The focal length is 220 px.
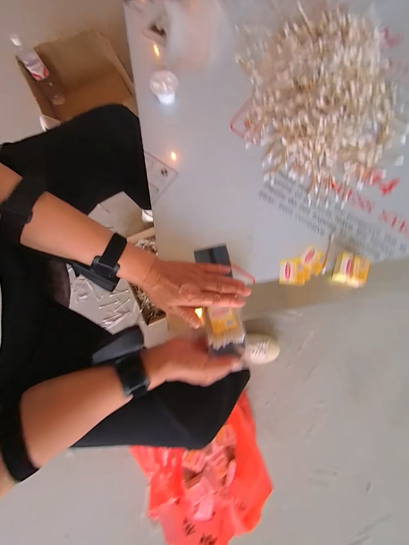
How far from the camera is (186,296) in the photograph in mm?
333

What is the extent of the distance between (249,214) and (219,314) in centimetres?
20.1

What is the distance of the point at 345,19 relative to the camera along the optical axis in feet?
1.266

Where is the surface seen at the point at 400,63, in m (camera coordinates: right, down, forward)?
(0.411, -0.438, 0.465)

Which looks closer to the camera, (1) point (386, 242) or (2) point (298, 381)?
(1) point (386, 242)

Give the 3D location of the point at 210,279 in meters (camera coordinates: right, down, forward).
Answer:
(0.010, 0.011, 0.358)

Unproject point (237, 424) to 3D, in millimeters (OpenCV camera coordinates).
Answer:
(80, 372, 541)

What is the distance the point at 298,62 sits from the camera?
430 millimetres

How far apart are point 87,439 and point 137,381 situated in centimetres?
12.9

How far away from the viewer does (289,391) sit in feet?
2.515

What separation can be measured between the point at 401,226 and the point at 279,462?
745 mm

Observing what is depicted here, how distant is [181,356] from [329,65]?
0.558 meters

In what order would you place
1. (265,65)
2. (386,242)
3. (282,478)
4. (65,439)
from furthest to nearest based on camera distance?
(282,478)
(265,65)
(386,242)
(65,439)

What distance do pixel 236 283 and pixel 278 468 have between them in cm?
69.4

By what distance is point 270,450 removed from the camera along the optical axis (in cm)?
70.6

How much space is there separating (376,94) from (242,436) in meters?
0.761

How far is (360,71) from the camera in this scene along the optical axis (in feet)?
1.357

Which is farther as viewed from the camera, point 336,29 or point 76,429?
point 336,29

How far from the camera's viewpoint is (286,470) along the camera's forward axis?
0.683m

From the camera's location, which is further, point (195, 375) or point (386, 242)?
point (386, 242)

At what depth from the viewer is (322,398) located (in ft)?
2.505

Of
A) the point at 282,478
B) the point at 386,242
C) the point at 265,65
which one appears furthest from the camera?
the point at 282,478

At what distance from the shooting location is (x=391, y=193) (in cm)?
54.2
